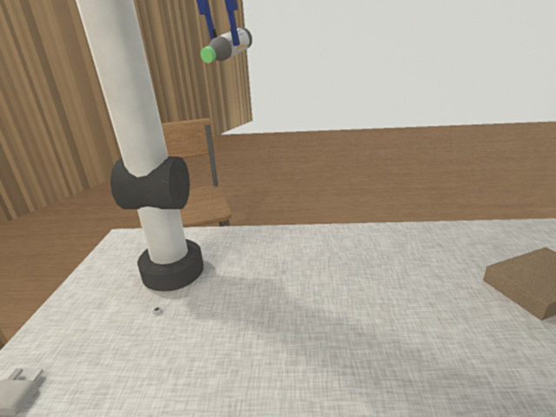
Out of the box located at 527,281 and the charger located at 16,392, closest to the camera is the charger.
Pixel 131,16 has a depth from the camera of 13 inches.
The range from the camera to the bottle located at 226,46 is 29 inches.
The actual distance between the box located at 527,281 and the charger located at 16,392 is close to 22 inches.
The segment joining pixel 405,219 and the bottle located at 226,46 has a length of 81 inches.
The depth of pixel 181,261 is 18 inches.
